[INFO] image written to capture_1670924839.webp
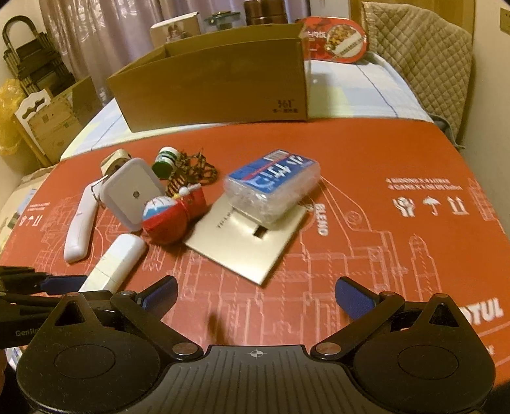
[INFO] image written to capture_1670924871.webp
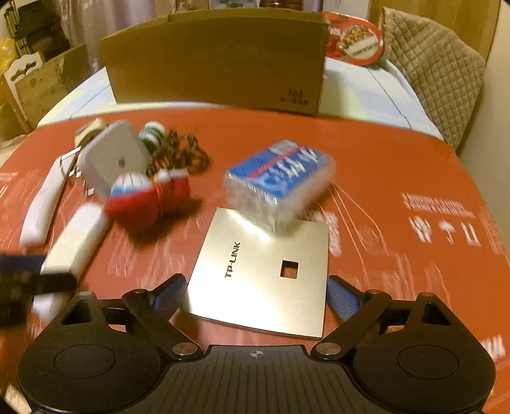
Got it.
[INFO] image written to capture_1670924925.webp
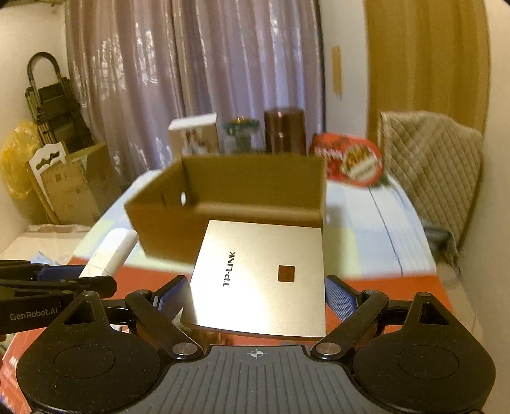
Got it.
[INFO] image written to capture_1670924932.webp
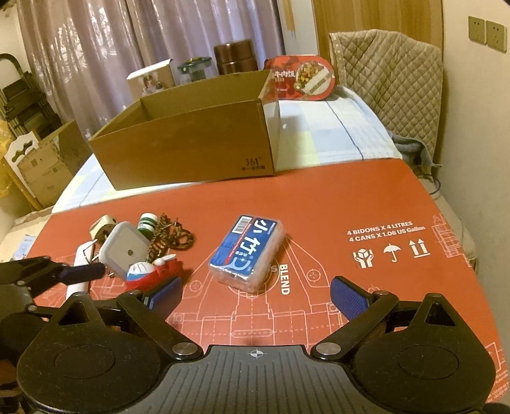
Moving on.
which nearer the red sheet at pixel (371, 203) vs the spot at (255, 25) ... the red sheet at pixel (371, 203)
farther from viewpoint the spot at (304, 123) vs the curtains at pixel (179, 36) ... the curtains at pixel (179, 36)
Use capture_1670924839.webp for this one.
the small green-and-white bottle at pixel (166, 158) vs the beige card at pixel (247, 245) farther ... the small green-and-white bottle
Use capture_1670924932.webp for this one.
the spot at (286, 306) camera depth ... 225 mm
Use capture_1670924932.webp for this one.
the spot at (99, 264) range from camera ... 213 mm
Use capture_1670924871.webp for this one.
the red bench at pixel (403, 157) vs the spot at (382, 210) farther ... the red bench at pixel (403, 157)
